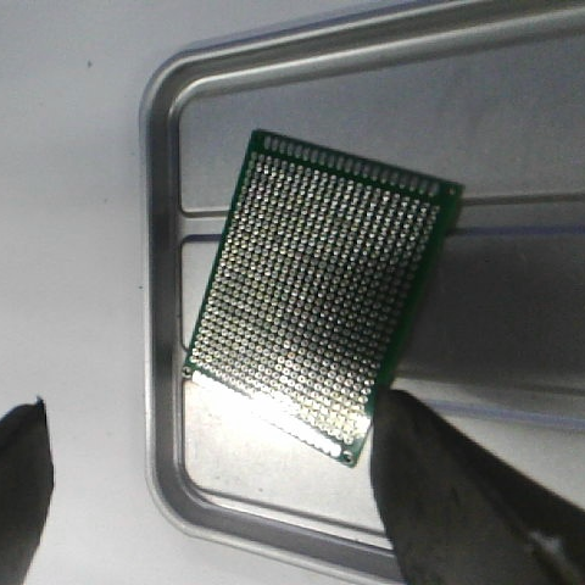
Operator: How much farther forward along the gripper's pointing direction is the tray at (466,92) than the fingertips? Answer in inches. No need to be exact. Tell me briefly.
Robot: Roughly 2 inches ahead of the tips.
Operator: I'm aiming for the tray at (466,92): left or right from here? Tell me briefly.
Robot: Right for the tray at (466,92).
